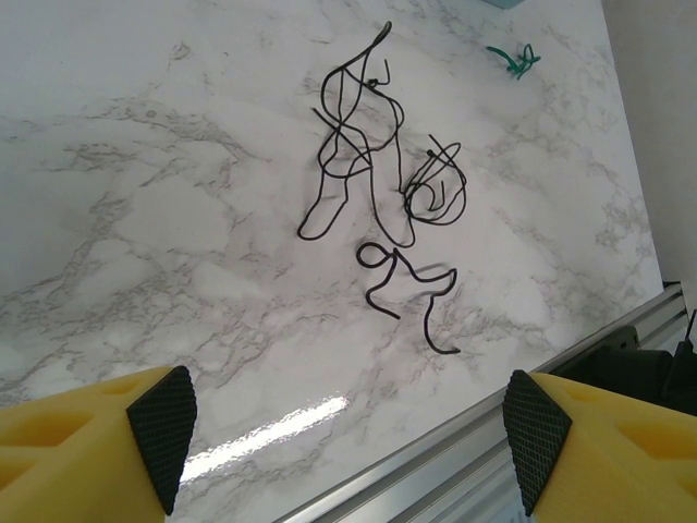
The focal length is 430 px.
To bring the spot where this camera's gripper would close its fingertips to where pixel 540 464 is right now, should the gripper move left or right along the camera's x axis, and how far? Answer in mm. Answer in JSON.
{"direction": "right", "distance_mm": 36}

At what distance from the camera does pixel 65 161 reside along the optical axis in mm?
203

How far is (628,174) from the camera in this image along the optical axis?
595mm

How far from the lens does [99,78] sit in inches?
8.51

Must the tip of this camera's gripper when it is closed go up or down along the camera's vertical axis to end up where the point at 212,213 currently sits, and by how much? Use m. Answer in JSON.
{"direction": "up", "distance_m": 0.057}

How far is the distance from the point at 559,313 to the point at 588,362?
67mm

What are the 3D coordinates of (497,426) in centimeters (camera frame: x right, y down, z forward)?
(12.9, 14.1, 36.0)

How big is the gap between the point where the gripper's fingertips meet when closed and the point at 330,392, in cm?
18.4

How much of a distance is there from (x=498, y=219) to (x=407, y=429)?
0.211 m

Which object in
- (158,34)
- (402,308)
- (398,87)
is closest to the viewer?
(158,34)

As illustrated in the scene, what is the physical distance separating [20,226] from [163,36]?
129 millimetres

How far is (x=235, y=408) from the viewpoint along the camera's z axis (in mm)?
235

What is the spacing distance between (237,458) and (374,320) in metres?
0.123

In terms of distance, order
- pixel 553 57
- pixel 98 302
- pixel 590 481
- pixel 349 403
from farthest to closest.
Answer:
pixel 553 57 > pixel 349 403 > pixel 98 302 > pixel 590 481

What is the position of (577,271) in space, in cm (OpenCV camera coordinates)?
(26.0, 1.3, 47.5)

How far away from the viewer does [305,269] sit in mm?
272

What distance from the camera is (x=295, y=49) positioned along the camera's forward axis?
0.950 feet

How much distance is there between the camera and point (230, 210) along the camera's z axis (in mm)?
248

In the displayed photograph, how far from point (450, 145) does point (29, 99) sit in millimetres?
298

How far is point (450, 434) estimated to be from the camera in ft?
1.074

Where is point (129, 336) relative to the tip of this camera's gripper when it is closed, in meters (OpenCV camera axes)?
(-0.109, 0.008, 0.114)

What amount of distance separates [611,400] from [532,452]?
0.021 m

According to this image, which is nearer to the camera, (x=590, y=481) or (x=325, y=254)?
(x=590, y=481)

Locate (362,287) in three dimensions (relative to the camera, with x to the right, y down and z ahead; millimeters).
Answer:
(11, 18, 296)

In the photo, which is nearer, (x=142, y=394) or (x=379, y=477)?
(x=142, y=394)

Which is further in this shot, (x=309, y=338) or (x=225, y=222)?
(x=309, y=338)

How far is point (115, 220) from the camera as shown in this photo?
212 millimetres
